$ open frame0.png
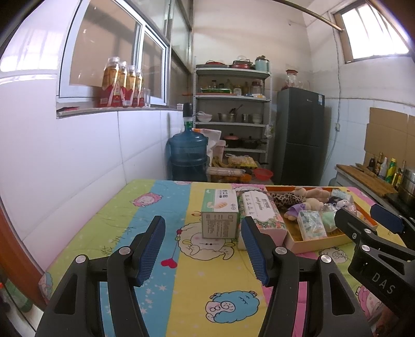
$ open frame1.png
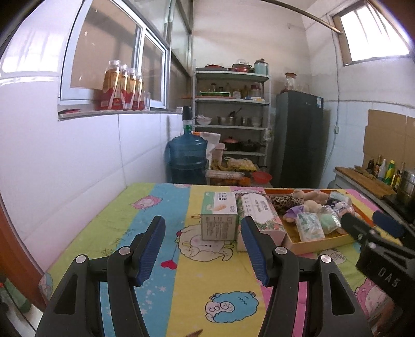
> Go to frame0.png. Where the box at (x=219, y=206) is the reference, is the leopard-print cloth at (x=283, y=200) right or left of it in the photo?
right
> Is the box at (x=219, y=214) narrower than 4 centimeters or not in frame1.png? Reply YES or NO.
NO
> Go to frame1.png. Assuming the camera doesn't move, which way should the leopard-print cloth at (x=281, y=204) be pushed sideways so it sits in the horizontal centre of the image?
left
